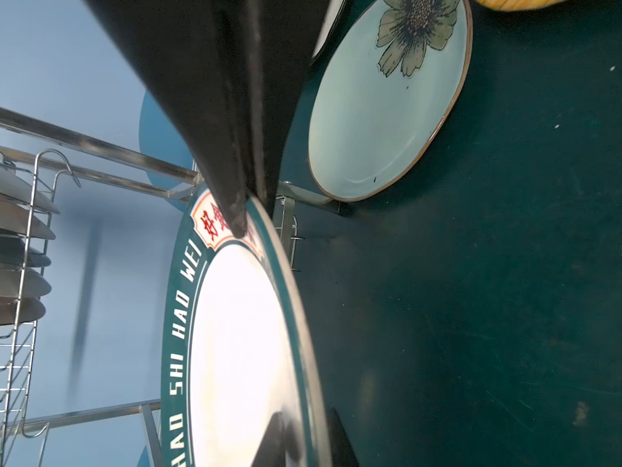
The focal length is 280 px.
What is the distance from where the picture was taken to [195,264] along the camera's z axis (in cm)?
17.0

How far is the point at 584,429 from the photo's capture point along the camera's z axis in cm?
15.0

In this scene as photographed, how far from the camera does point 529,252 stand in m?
0.188

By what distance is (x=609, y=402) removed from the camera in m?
0.146

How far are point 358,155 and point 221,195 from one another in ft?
0.859

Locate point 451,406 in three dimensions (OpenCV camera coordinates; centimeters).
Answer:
(10.7, 12.4, 20.2)

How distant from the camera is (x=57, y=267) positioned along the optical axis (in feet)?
1.476

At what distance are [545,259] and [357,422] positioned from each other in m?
0.209

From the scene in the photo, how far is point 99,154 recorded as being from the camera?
23.5cm

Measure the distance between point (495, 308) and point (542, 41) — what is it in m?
0.176

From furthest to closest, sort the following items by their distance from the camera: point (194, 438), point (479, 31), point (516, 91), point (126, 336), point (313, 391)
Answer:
point (126, 336), point (479, 31), point (516, 91), point (194, 438), point (313, 391)

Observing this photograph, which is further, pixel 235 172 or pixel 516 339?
pixel 516 339

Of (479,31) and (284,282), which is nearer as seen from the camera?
(284,282)

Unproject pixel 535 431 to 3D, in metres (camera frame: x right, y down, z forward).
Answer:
(0.140, 0.115, 0.164)

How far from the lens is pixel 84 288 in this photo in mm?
470

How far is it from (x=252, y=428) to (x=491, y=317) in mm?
175

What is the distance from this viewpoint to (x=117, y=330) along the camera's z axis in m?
0.496

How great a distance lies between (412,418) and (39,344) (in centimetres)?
58.3

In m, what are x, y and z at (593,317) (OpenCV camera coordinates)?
(0.161, 0.045, 0.159)

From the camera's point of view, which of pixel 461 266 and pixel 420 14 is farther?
pixel 420 14

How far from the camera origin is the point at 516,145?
208mm

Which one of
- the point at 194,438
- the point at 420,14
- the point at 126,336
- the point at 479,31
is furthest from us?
the point at 126,336

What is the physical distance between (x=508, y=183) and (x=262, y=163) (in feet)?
0.663
